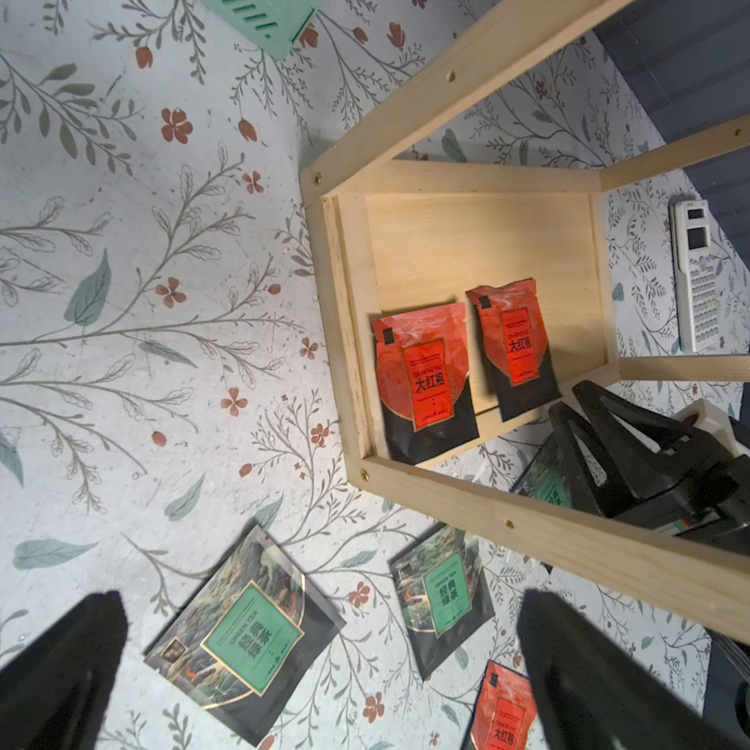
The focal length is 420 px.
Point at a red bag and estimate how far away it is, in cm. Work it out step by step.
Location: (423, 365)
Edge pixels: (417, 310), (432, 456)
Apparent size = √((432 - 417)² + (456 - 310)²) = 147 px
Actual size ≈ 8.8 cm
Distance = focal length · actual size / apparent size = 420 · 8.8 / 147 = 25.1 cm
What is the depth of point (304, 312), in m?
0.252
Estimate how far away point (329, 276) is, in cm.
24.2
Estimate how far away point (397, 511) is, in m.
0.290
